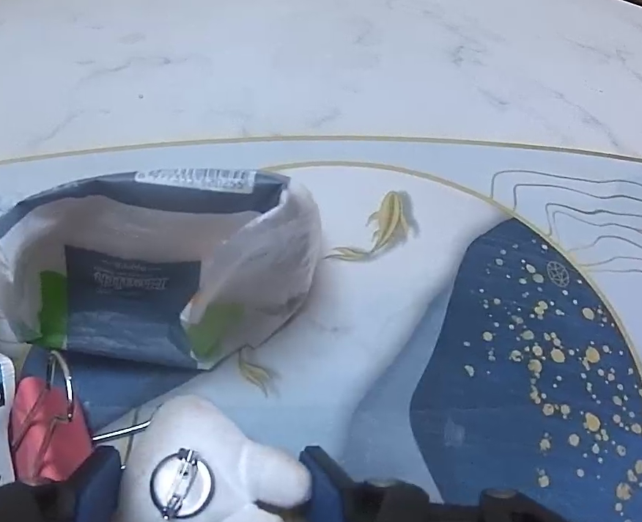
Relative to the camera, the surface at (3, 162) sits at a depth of 265 mm.
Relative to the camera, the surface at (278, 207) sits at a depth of 148 mm.
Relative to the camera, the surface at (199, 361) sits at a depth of 184 mm.
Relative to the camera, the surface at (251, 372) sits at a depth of 188 mm.
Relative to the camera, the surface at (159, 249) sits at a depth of 158 mm.
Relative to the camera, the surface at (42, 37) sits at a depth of 368 mm.
